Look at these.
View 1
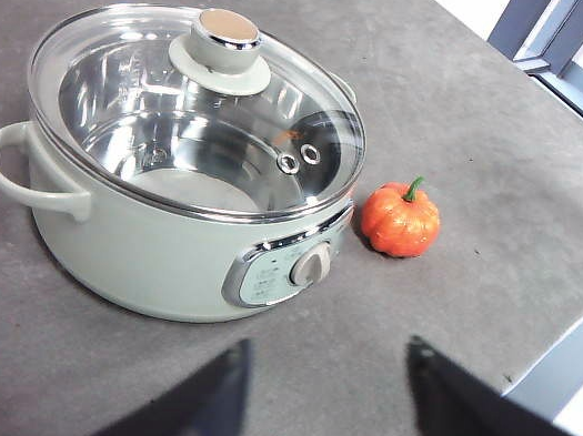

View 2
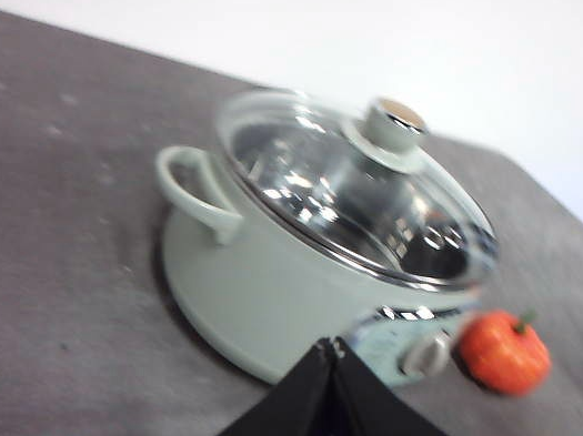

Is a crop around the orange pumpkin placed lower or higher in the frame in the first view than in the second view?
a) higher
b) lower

a

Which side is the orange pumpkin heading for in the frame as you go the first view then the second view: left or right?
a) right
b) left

a

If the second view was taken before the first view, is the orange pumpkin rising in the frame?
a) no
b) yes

b

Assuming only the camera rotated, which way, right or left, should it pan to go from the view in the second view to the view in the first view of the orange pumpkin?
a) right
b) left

a

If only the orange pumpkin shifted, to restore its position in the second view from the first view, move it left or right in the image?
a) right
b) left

a

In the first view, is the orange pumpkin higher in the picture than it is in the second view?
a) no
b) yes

b

